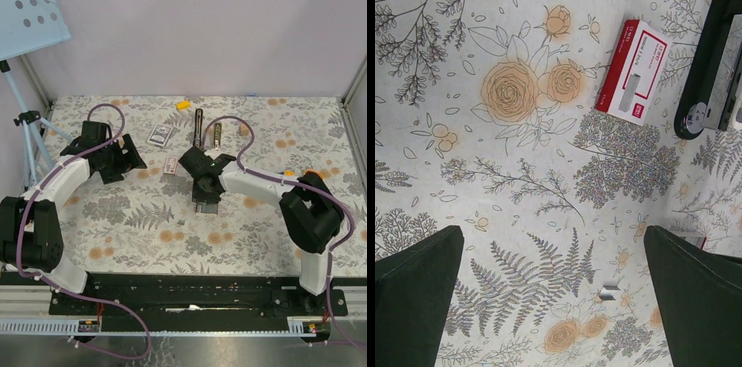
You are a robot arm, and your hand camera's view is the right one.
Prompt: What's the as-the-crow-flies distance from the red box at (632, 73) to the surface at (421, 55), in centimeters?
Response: Roughly 14.2 centimeters.

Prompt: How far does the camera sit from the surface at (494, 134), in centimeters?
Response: Roughly 22.0 centimeters.

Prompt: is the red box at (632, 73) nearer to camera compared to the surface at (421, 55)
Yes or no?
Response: No.

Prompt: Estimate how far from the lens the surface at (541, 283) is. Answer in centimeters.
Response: Roughly 28.6 centimeters.

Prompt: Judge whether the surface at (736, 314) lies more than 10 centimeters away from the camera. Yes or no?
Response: No.

